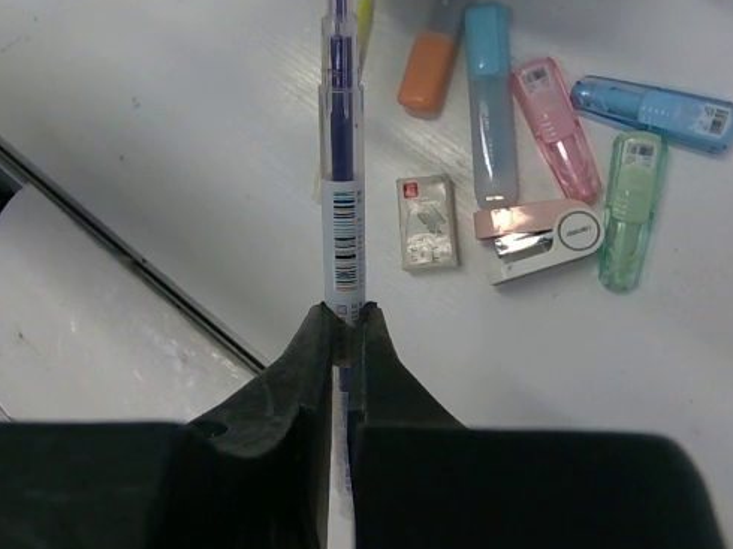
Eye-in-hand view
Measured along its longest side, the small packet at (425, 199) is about fifty-two millimetres.
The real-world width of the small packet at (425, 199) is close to thirty-two millimetres.
